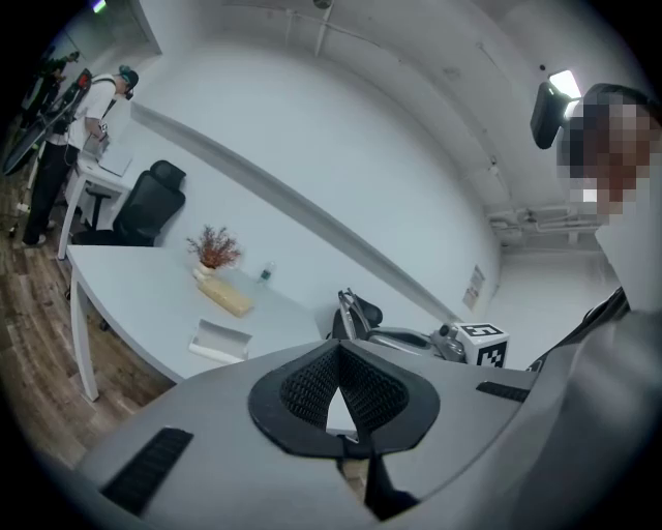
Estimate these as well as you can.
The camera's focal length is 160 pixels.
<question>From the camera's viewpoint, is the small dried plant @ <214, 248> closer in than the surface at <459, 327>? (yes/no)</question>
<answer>No.</answer>
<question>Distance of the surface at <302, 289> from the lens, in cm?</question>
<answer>125.9</answer>
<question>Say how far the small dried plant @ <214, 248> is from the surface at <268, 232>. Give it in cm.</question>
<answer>59.2</answer>
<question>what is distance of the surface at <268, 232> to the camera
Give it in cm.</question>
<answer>116.1</answer>
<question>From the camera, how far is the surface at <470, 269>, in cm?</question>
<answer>165.9</answer>
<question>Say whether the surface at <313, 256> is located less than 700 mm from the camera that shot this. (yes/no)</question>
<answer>No.</answer>
